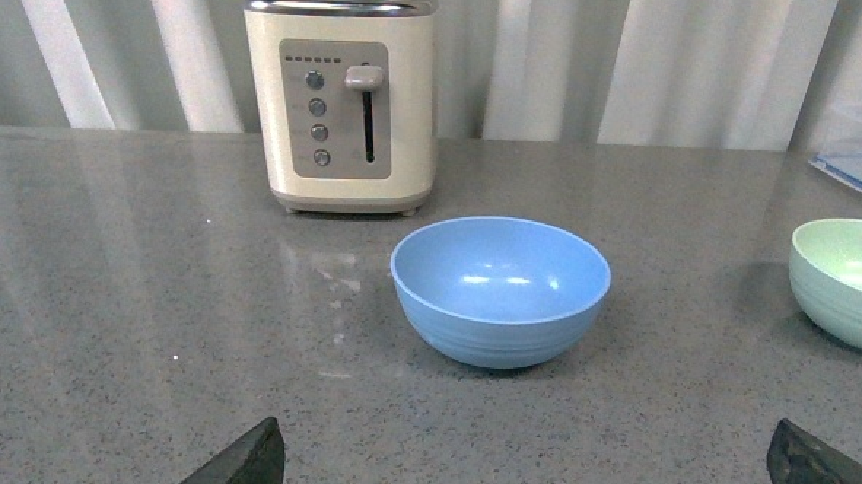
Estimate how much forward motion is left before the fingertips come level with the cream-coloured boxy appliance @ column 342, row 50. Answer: 16.4 in ahead.
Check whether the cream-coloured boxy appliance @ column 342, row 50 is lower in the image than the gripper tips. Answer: No.
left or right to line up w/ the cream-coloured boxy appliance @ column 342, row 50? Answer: That's left.
